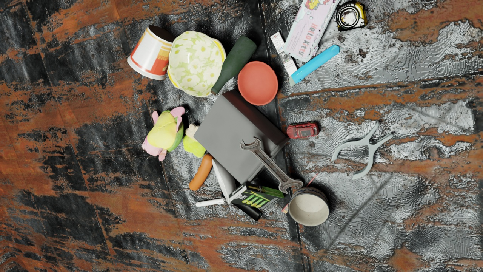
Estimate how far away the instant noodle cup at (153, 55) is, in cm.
105.2
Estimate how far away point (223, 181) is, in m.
1.069
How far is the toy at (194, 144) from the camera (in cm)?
113.0
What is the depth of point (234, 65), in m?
0.902
